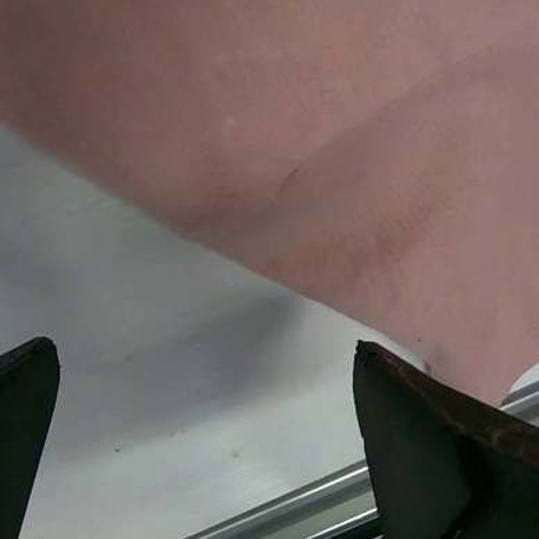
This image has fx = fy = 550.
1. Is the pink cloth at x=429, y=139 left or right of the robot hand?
right
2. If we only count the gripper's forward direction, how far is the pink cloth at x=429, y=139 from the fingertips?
roughly 48 mm
